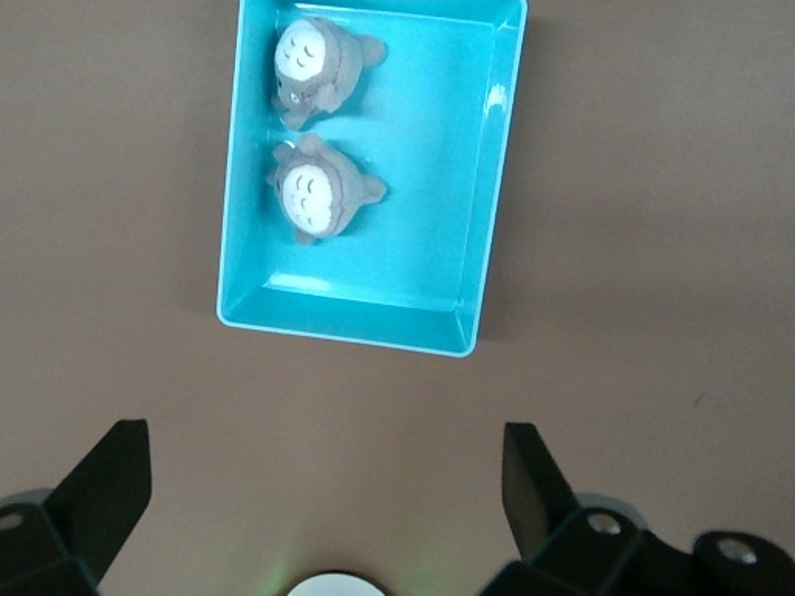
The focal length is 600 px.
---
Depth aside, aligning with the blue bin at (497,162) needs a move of one hundred twenty-five millimetres right and eighty-nine millimetres up.
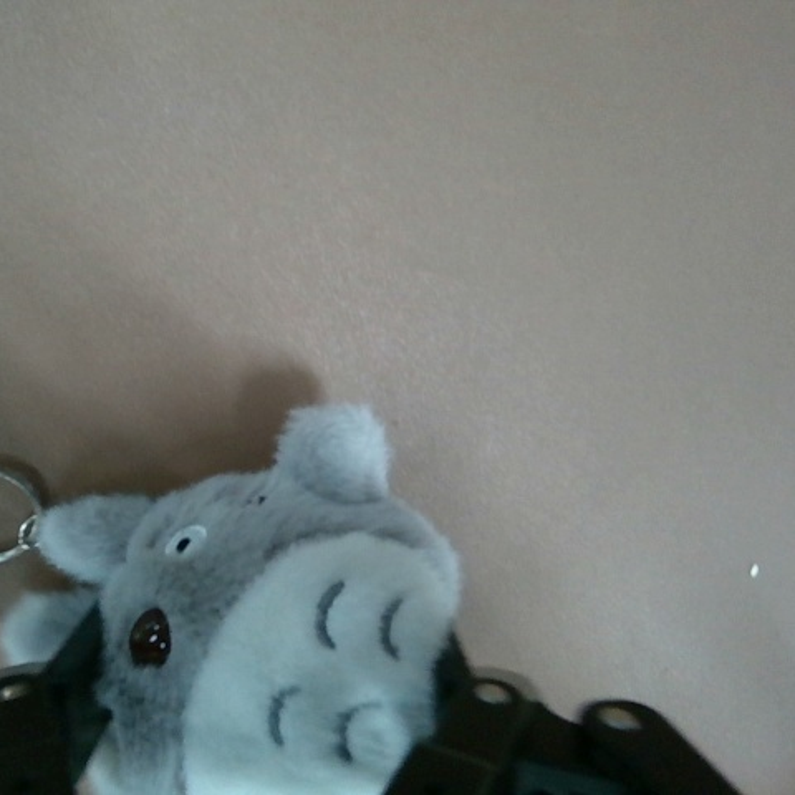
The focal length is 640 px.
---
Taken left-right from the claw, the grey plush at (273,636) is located four millimetres right.
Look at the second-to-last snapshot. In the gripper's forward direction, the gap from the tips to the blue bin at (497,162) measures three hundred sixty-five millimetres.
